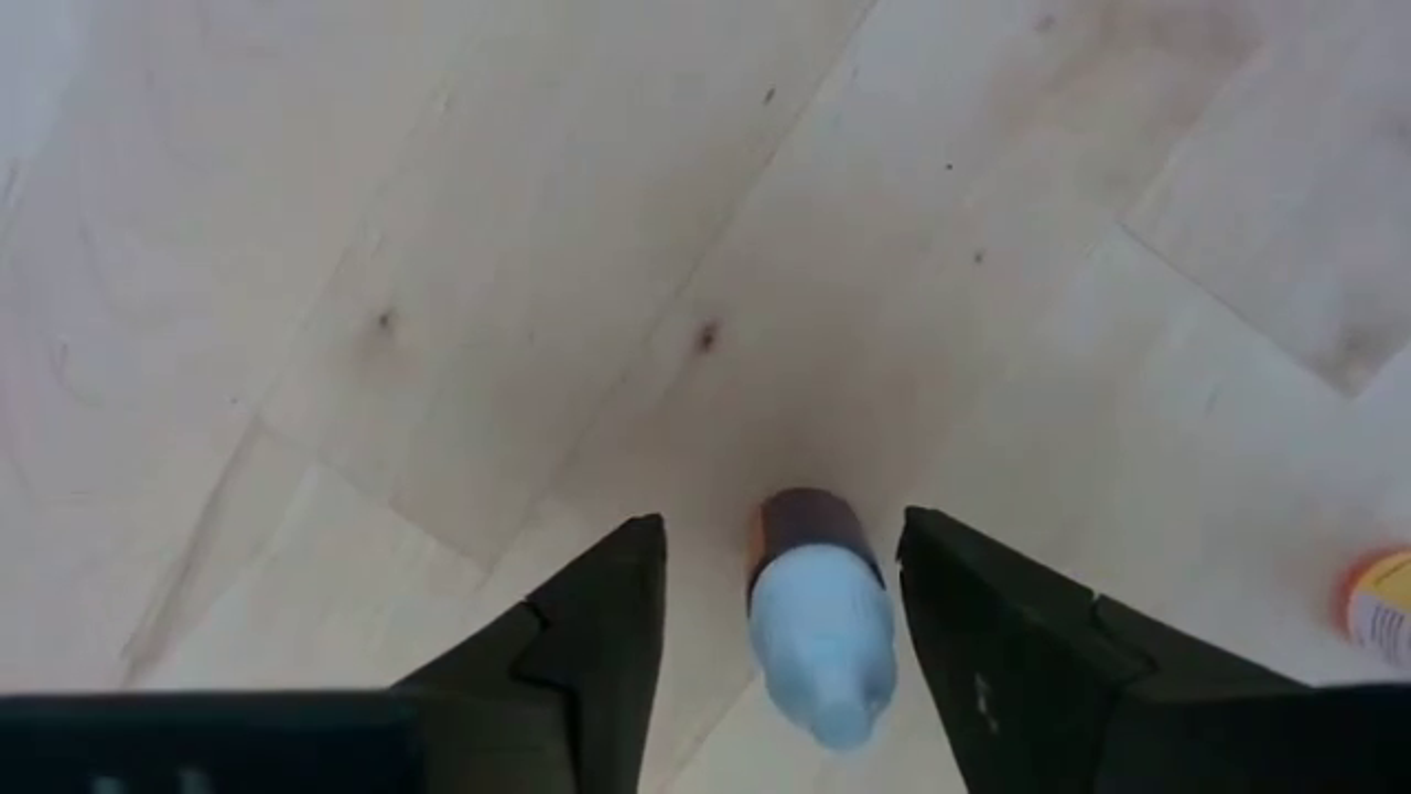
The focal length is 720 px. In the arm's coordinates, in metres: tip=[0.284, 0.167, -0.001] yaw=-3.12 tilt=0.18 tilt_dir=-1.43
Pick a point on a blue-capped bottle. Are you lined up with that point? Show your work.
Blue-capped bottle: pixel (821, 605)
Where the gripper would land: (777, 528)
Offset right in the picture ≈ 0.003 m
Offset up in the picture ≈ 0.000 m
Picture right, in the arm's axes = (cos(yaw), sin(yaw)) = (cos(-3.12), sin(-3.12)) = (-1.000, -0.022)
Picture up, in the arm's axes = (-sin(yaw), cos(yaw)) = (0.022, -1.000)
Move = offset right × picture right + offset up × picture up = 0.003 × (-1.000, -0.022) + 0.000 × (0.022, -1.000) = (-0.003, 0.000) m
New position = tip + move = (0.284, 0.167) + (-0.003, 0.000) = (0.281, 0.167) m
Length of the move = √((-0.003)² + 0.000²) = 0.003 m
Lined up (within 0.02 m)? 0.003 < 0.02, so yes
